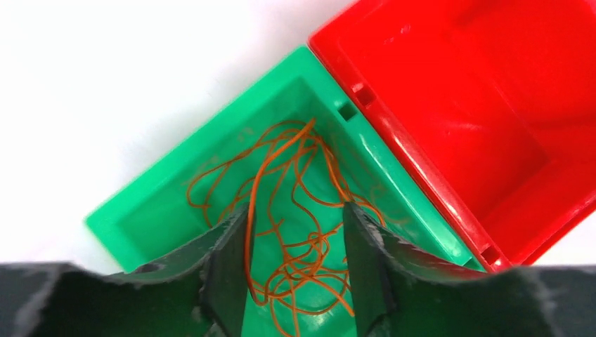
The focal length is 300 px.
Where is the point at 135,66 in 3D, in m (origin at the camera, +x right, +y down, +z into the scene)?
(-0.110, -0.068, 0.198)

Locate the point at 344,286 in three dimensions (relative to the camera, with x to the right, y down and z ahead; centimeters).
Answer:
(2.8, 7.9, 20.5)

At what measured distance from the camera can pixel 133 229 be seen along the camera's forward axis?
0.127 metres

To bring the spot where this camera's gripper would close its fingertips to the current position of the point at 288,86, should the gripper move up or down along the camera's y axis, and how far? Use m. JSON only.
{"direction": "up", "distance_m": 0.053}

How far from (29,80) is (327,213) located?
0.696 ft

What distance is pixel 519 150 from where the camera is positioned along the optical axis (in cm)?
21.1

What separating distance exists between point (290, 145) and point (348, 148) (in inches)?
2.27

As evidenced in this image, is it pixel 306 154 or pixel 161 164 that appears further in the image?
pixel 306 154

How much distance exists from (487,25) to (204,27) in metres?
0.179

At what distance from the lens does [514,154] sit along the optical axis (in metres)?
0.211

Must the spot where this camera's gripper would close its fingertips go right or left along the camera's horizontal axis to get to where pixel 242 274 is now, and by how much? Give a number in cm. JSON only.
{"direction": "left", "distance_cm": 2.0}

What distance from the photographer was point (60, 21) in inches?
7.67

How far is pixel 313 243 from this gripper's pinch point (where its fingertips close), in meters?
0.063

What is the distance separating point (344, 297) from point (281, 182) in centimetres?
9.0

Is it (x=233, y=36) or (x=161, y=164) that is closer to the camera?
(x=161, y=164)

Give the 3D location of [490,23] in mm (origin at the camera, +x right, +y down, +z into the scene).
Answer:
(114, -89, 182)

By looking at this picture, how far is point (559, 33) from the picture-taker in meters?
0.153

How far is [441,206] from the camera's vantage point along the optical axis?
0.426 feet

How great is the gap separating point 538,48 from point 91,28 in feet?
0.890

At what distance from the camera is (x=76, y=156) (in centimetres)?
19.7

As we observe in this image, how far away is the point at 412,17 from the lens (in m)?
0.201

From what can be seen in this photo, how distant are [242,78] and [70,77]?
0.367 ft

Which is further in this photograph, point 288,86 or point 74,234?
point 74,234

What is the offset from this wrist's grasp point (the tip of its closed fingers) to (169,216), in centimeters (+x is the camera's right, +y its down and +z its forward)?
(-6.5, 0.5, 0.3)

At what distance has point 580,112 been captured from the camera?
0.172 m
